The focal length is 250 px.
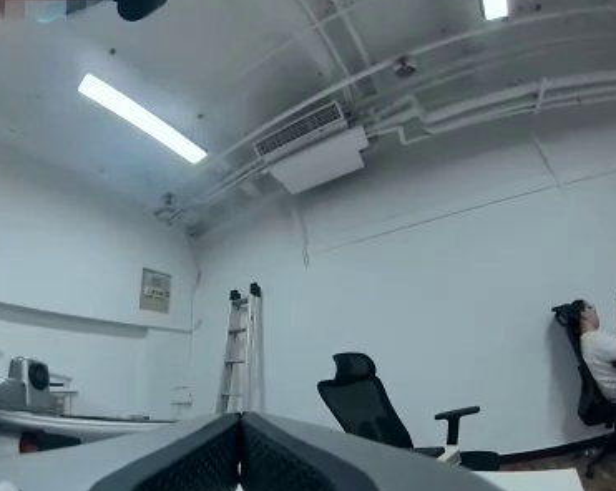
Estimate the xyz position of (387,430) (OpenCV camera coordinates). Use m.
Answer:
(0.453, 0.906, 1.078)

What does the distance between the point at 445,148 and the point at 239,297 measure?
2638 mm

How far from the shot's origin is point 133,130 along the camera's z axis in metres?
2.06

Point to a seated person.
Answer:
(610, 355)

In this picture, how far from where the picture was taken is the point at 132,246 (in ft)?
8.10

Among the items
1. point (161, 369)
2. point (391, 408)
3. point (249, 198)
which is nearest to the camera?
point (391, 408)

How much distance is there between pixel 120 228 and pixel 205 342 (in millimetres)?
1741

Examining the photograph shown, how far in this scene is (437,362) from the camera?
179.0cm

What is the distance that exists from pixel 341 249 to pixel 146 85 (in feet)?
7.75

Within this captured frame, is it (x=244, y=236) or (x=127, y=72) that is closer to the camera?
(x=127, y=72)

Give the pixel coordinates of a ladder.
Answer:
(238, 350)

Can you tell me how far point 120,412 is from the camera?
1.70m

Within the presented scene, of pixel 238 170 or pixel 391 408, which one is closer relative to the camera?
pixel 391 408

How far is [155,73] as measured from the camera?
176.2 cm

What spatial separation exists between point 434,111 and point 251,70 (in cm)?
153.8

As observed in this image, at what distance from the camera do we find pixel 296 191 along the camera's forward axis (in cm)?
273.4

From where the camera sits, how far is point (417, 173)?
7.980ft

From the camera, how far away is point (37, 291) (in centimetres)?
138.2

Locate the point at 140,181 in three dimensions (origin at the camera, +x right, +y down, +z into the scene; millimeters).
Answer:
(-1936, -840, 2567)
